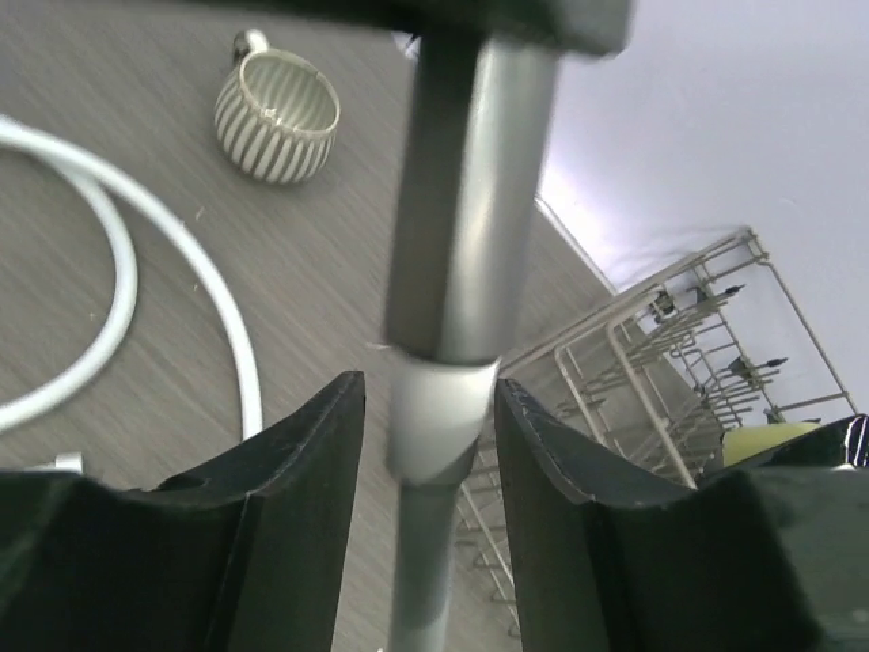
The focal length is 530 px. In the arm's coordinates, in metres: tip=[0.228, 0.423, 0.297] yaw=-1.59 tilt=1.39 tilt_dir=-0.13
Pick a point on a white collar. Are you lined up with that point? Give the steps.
White collar: at (437, 414)
Going straight down, the gripper lands at: (224, 516)
Error right in the picture: about -0.015 m (as if seen from straight overhead; perspective puts the point's pixel right of the landing spot)
Error up in the picture: about -0.019 m (as if seen from straight overhead; perspective puts the point's pixel above the landing spot)
Picture right, in the arm's axes = (cos(yaw), sin(yaw)) = (cos(-1.59), sin(-1.59)) = (-0.019, -1.000)
Picture up, in the arm's axes = (-sin(yaw), cos(yaw)) = (1.000, -0.019)
Move = error right * picture right + error up * picture up = -0.015 * (-0.019, -1.000) + (-0.019) * (1.000, -0.019) = (-0.019, 0.015) m
Target = tip + move = (0.228, 0.423) + (-0.019, 0.015) = (0.209, 0.438) m
Distance to move = sqrt((-0.019)^2 + 0.015^2) = 0.024 m
Lined up (within 0.02 m)? 0.024 >= 0.02, so no
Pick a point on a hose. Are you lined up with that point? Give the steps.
Hose: at (122, 272)
Going straight down, the gripper lands at: (224, 516)
Error right in the picture: about -0.101 m
Error up in the picture: about 0.153 m
Picture right, in the arm's axes = (cos(yaw), sin(yaw)) = (cos(-1.59), sin(-1.59)) = (-0.019, -1.000)
Picture up, in the arm's axes = (-sin(yaw), cos(yaw)) = (1.000, -0.019)
Move = error right * picture right + error up * picture up = -0.101 * (-0.019, -1.000) + 0.153 * (1.000, -0.019) = (0.155, 0.098) m
Target = tip + move = (0.228, 0.423) + (0.155, 0.098) = (0.383, 0.521) m
Distance to move = sqrt(0.155^2 + 0.098^2) = 0.183 m
Lined up (within 0.02 m)? 0.183 >= 0.02, so no
